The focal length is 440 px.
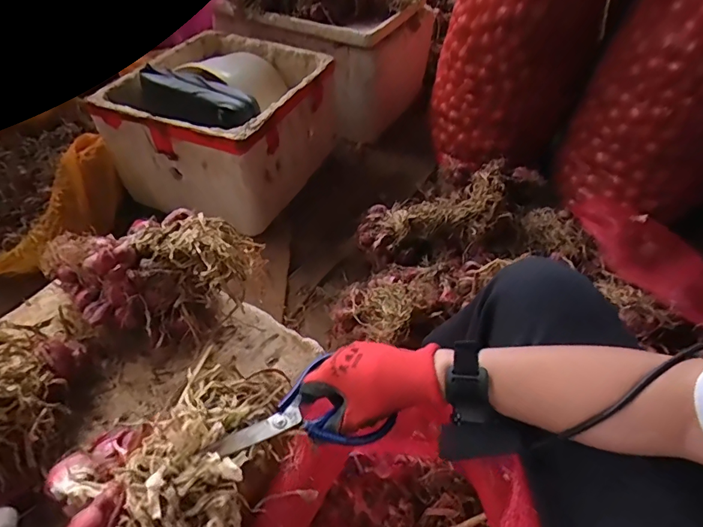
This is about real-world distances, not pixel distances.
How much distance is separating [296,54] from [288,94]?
0.29 m

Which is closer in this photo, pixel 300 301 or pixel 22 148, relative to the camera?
pixel 300 301

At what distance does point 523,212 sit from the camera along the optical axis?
1.22 m

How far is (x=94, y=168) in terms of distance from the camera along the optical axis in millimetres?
1104

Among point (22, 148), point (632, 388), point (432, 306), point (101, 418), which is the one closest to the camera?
point (632, 388)

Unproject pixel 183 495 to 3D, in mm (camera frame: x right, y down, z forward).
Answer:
(-145, 200, 383)

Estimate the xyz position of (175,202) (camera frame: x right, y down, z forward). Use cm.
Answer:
(-46.1, -15.9, 116.4)

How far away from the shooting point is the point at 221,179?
3.355 ft

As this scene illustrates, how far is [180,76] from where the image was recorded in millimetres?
1050

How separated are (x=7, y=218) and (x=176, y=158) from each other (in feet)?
1.47

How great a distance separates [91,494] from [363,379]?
262mm

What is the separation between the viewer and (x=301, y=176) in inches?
52.92

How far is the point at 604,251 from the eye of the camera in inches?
45.67

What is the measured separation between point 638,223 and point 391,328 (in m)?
0.81

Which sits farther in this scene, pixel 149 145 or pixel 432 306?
pixel 149 145

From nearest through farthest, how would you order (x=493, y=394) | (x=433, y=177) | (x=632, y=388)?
(x=632, y=388) → (x=493, y=394) → (x=433, y=177)

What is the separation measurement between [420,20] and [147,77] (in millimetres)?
953

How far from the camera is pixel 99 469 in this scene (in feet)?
1.40

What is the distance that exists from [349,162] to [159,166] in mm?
619

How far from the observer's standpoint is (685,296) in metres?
1.05

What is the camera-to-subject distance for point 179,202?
115.3 centimetres

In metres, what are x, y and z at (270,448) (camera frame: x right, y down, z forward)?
(-0.089, 0.202, 0.485)

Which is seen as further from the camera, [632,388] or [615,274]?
[615,274]
